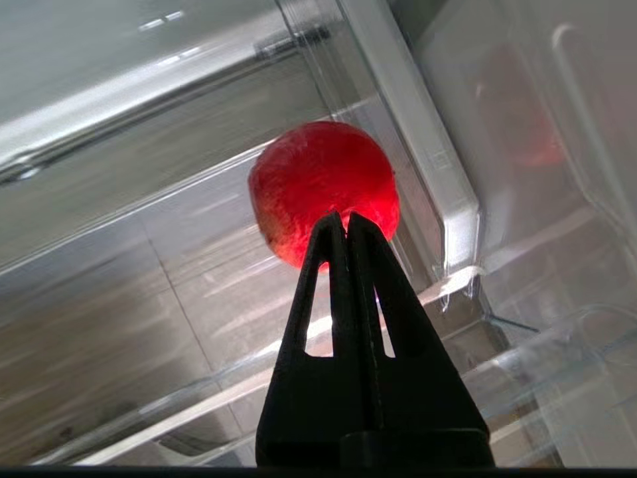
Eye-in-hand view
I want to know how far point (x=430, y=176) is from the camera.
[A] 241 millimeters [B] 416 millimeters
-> A
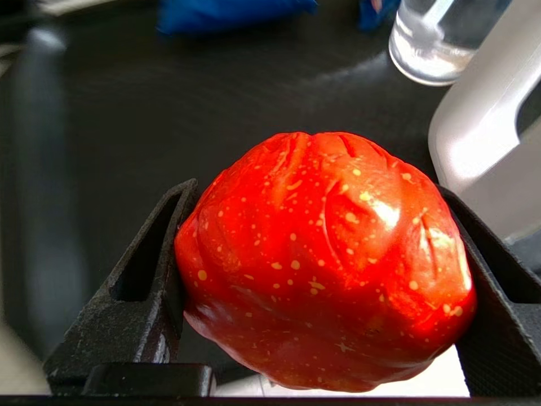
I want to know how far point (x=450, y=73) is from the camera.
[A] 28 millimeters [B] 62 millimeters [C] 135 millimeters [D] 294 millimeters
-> D
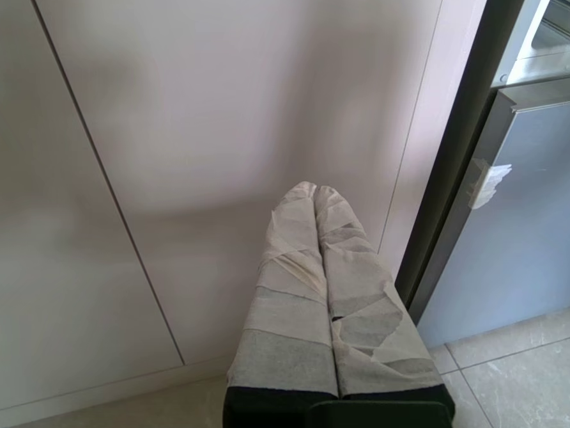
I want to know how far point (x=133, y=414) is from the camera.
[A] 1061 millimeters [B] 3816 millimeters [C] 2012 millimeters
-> A
